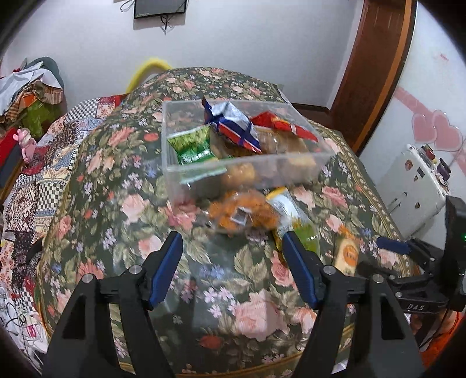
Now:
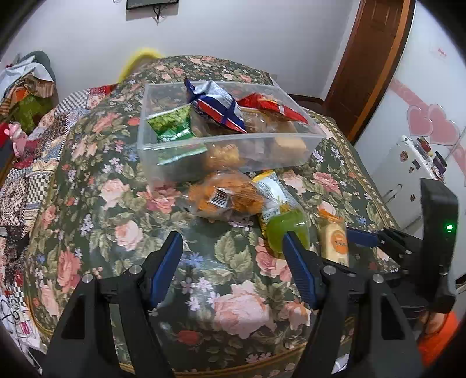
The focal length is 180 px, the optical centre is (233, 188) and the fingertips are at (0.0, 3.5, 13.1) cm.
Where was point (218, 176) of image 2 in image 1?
[237, 196]
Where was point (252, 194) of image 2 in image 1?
[269, 212]
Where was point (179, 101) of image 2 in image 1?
[192, 116]
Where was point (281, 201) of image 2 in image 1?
[293, 217]
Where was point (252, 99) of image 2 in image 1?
[265, 118]
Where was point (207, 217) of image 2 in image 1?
[227, 232]
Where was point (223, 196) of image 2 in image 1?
[243, 214]
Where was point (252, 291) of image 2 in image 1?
[268, 299]
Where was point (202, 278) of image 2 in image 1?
[223, 288]
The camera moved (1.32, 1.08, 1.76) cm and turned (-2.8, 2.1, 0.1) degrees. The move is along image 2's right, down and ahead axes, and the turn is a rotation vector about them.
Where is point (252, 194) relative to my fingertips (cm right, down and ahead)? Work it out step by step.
In image 1: (269, 212)
Lens distortion: small
Corrected for the turn = (269, 212) rotated by (2.8, -2.1, -0.1) degrees = (262, 203)
Parallax in x = 262 − 252 = 10 px
Pixels from centre = 262 − 233 = 29 px
Depth = (focal length × move right − pixels from centre × move ahead) / parallax = (180 × 1.32 − 29 × 1.76) / 10 = (237.6 − 51.04) / 10 = 186.56 / 10 = 18.7 cm
Right of the camera = (x − centre x) × depth / focal length = (252 − 233) × 18.7 / 180 = 2.0 cm
Down from the camera = (y − centre y) × depth / focal length = (194 − 188) × 18.7 / 180 = 0.6 cm
Offset = (right, down, depth) − fingertips = (2.0, 0.6, 18.7) − (0.0, 3.5, 13.1) = (2.0, -2.9, 5.6) cm
Would closing now pinch that exact spot? no
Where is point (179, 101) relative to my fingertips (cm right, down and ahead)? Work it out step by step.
In image 1: (192, 116)
Lens distortion: too large to triangulate
Depth by eye ≈ 27.3 cm
Right of the camera ≈ -9.2 cm
Down from the camera ≈ -14.8 cm
Offset = (right, down, depth) − fingertips = (-9.2, -14.8, 27.3) − (0.0, 3.5, 13.1) = (-9.2, -18.3, 14.2) cm
Would closing now pinch that exact spot? no
